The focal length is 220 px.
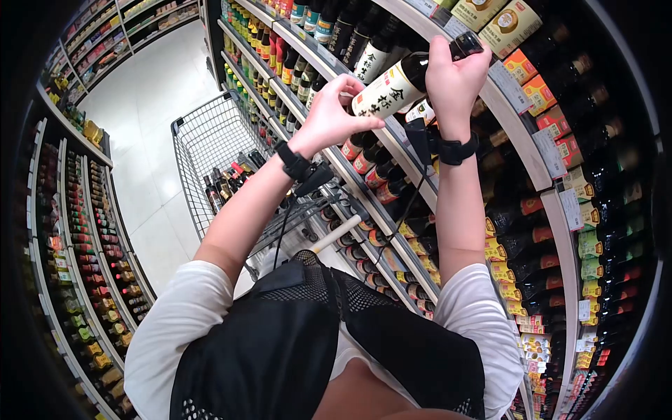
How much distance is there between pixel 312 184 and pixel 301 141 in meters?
0.079

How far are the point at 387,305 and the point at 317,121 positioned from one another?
28.1 cm

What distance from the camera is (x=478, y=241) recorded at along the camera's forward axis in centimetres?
29.6

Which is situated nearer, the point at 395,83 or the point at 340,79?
the point at 395,83

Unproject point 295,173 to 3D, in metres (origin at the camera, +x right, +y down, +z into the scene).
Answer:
(-0.067, -0.048, 0.312)

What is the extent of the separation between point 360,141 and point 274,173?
0.487 metres

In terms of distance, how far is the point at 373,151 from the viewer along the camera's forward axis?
0.702 metres

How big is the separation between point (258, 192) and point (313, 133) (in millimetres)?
116

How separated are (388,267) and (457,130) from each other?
3.182 feet

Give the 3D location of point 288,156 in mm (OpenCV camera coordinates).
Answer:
(-77, -72, 301)

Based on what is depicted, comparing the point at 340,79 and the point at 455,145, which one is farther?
the point at 340,79

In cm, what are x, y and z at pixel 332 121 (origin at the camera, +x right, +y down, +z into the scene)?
(-1.4, -12.4, 29.8)

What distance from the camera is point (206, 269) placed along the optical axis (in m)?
0.232

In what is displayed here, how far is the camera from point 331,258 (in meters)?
1.628

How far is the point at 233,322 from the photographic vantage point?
0.181 metres

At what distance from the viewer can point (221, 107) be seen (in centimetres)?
87.8

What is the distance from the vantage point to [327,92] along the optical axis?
11.37 inches

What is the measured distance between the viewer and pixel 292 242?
61.81 inches

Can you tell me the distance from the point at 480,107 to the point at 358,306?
42.4 centimetres

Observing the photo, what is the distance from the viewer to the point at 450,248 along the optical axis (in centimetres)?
32.1
